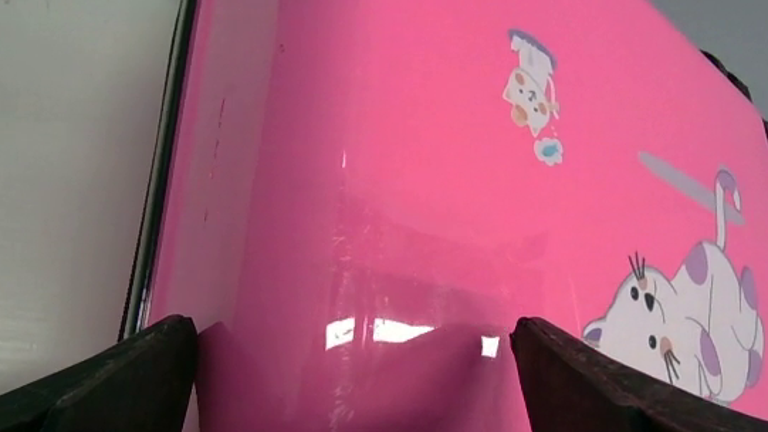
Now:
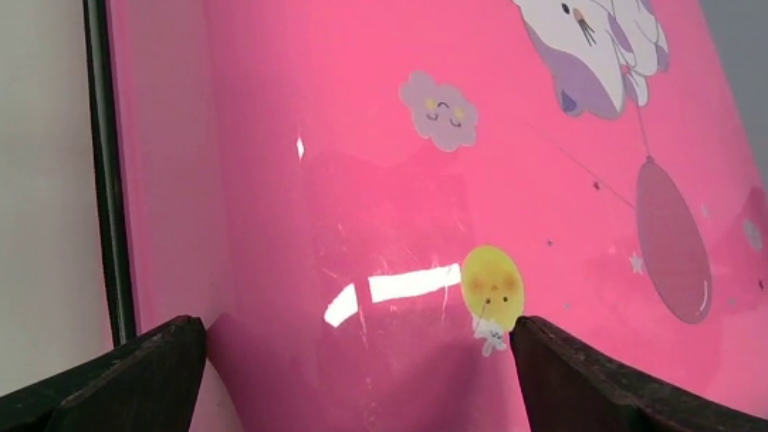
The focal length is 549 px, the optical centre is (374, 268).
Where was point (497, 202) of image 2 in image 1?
out of view
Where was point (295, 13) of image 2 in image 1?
hidden
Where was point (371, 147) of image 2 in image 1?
out of view
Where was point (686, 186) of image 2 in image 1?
out of view
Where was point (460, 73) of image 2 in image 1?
out of view
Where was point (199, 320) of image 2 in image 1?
on the gripper
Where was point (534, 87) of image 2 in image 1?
out of view
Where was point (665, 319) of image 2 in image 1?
out of view
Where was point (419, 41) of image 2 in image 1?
out of view
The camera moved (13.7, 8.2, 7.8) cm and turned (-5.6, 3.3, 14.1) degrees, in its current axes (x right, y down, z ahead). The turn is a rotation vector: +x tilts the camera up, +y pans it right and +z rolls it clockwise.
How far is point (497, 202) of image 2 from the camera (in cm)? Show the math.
In image 1: out of view, so can't triangulate
Depth ~ 17.2 cm
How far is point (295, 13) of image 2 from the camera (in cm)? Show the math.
In image 1: hidden, so can't triangulate
Depth ~ 14.8 cm
